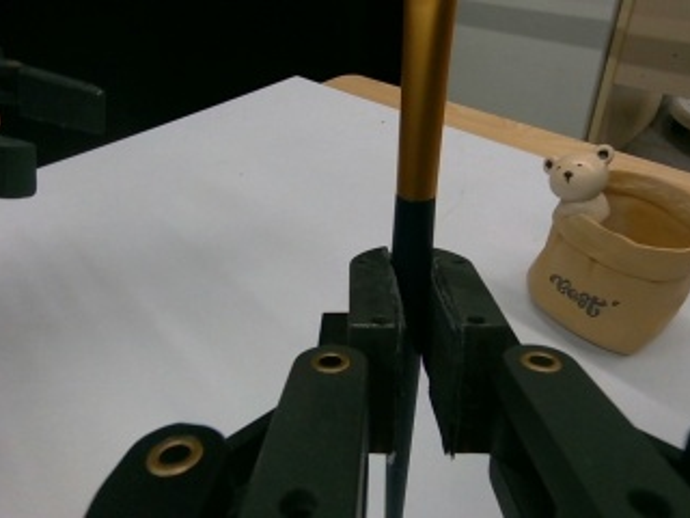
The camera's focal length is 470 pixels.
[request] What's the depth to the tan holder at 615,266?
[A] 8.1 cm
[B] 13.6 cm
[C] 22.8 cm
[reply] C
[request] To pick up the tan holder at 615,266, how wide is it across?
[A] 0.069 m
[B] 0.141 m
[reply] A
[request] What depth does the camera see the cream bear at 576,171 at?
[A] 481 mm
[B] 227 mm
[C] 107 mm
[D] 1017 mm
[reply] B
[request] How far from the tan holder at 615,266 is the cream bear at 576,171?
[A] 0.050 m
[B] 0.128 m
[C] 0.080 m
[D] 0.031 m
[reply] A
